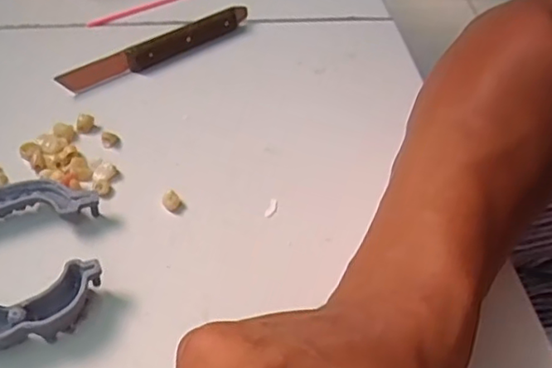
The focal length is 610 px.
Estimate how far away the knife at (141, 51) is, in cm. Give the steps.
Edge pixels: (64, 88), (247, 15)
Actual size across the view: about 14.0 cm
Size in pixels = sqrt((247 - 64)^2 + (88 - 15)^2) = 197 px
Depth = focal length * actual size / size in pixels = 610 * 14.0 / 197 = 43.4 cm
